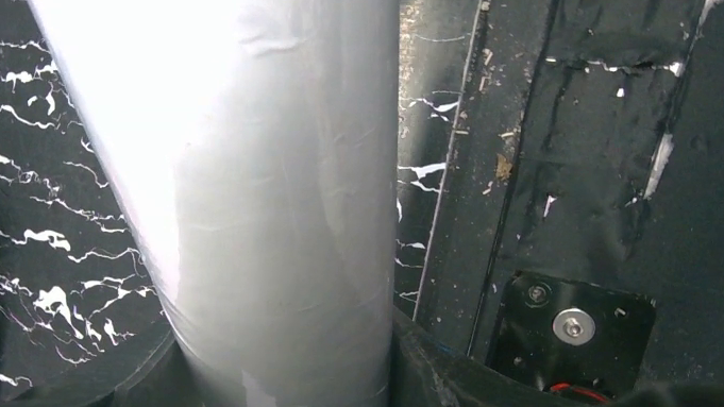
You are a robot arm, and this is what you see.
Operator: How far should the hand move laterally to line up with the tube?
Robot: 0.3 inches left.
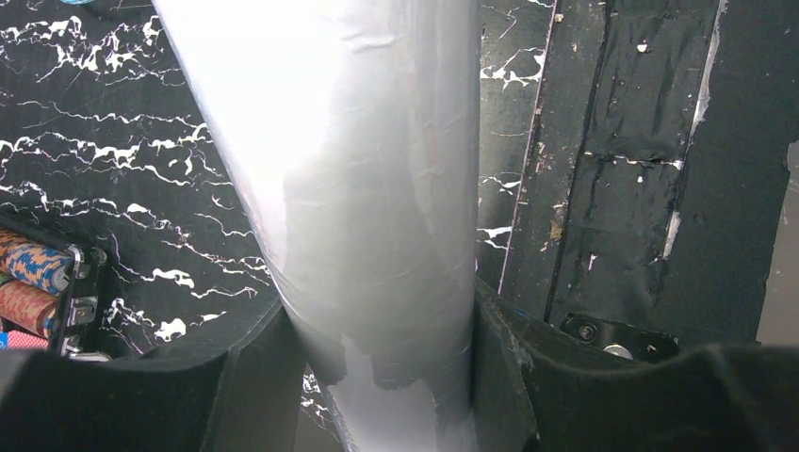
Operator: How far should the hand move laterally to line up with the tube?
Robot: 0.3 inches left.
